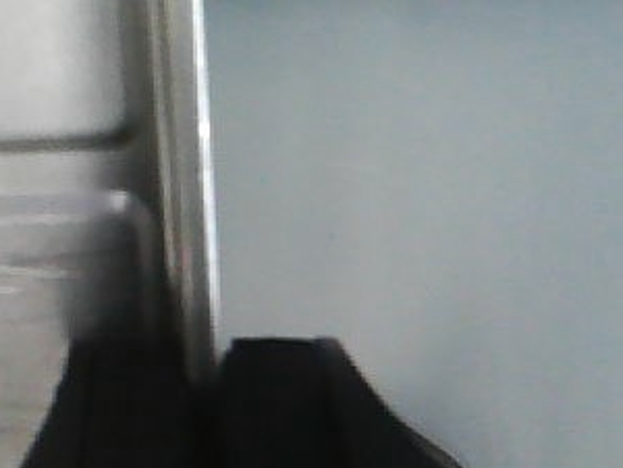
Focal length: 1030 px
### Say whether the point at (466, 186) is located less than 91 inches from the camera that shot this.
yes

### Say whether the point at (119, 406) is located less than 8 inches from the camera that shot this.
yes

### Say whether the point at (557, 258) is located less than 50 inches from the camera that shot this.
yes

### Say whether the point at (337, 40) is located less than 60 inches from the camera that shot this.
yes

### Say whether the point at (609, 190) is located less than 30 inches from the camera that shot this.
no

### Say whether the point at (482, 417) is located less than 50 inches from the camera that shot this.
yes

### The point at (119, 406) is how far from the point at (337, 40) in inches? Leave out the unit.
33.3

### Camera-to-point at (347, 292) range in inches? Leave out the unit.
38.0

